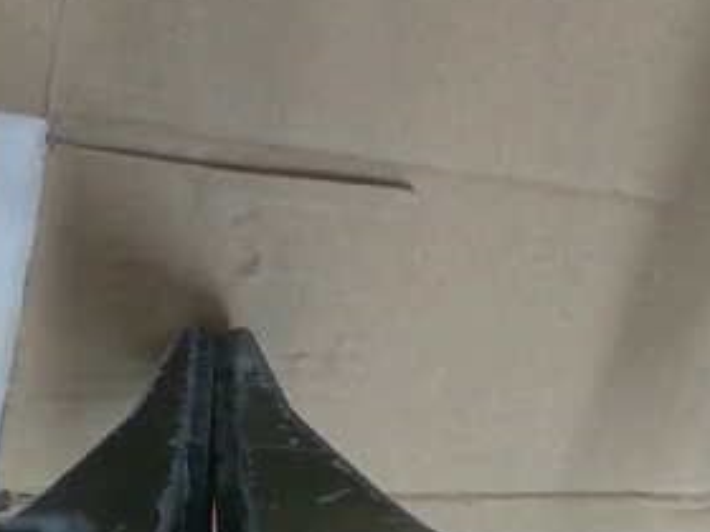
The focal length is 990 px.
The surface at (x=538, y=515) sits 201 mm from the camera.
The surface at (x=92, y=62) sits 126 mm from the camera.
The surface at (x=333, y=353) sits 163 mm from the camera.
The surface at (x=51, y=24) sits 122 mm from the camera.
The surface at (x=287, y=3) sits 134 mm from the camera.
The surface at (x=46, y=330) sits 139 mm from the camera.
